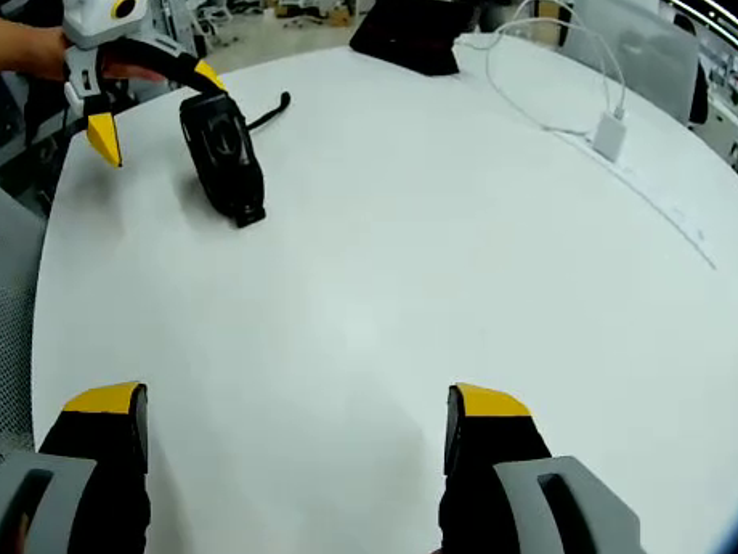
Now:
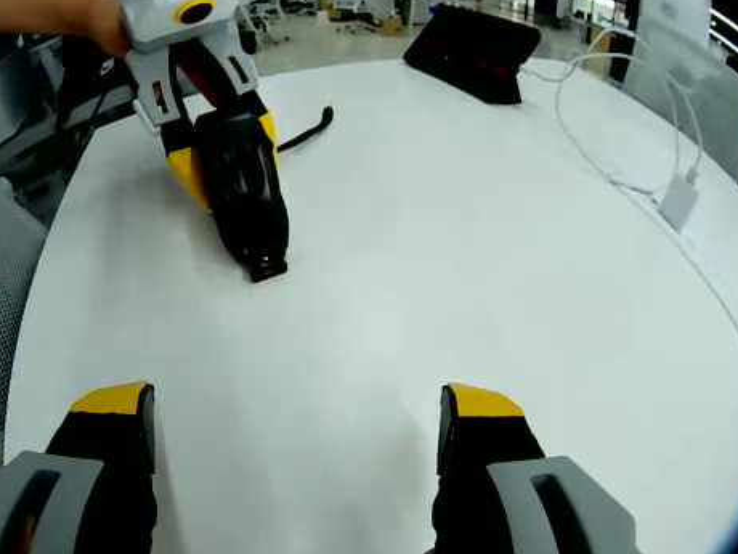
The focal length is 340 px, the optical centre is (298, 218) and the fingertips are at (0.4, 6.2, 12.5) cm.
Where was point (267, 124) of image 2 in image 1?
[237, 103]
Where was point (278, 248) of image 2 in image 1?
[257, 200]
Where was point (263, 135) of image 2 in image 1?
[237, 110]
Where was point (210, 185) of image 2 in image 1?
[196, 153]
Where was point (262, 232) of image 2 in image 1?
[242, 190]
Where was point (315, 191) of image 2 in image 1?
[279, 171]
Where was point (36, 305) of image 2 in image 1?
[43, 296]
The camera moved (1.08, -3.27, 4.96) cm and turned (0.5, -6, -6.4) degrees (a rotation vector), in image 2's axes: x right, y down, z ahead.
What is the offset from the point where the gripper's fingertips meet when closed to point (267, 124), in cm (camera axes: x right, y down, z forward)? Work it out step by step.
Same point in image 1: (237, 103)
Lens distortion: too large to triangulate
Depth by eye ≈ 25.9 cm
Right of the camera ≈ -2.5 cm
Down from the camera ≈ -7.4 cm
Offset = (right, down, depth) − fingertips = (-2.5, -7.4, 25.9) − (0.4, 6.2, 12.5) = (-2.9, -13.6, 13.4) cm
Would closing now pinch that exact spot? no
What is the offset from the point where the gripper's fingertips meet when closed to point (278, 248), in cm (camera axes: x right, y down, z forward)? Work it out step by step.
Same point in image 1: (257, 200)
Lens distortion: small
Corrected for the turn = (257, 200) rotated by (-0.5, 6, 6.4) degrees = (295, 201)
Shift in y = 201 − 248 = -47 px
Pixels from centre = 201 − 218 = -17 px
Depth = (focal length × move down − pixels from centre × move ahead) / shift = (340 × (-3.27) − (-17) × 4.96) / (-47) = (-1111.8 − (-84.32)) / (-47) = -1027.48 / (-47) = 21.9 cm
Right of the camera = (x − centre x) × depth / focal length = (278 − 298) × 21.9 / 340 = -1.3 cm
Down from the camera = (y − centre y) × depth / focal length = (248 − 218) × 21.9 / 340 = 1.9 cm
Offset = (right, down, depth) − fingertips = (-1.3, 1.9, 21.9) − (0.4, 6.2, 12.5) = (-1.7, -4.3, 9.4) cm
Would closing now pinch that exact spot? no
